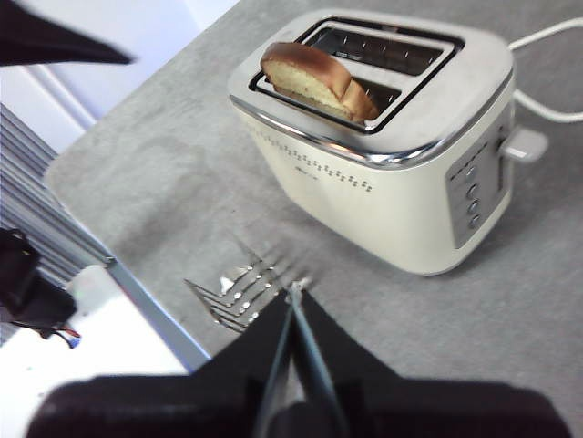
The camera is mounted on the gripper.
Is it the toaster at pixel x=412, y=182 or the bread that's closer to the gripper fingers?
The toaster is closer.

